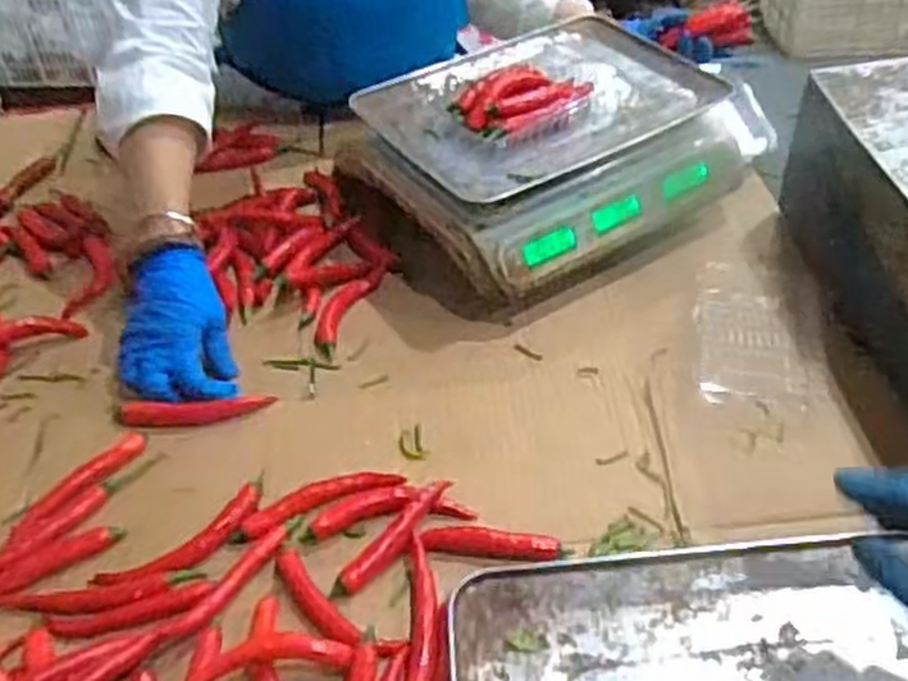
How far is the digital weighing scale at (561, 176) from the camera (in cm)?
95.5
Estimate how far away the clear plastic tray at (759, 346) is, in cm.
79.1
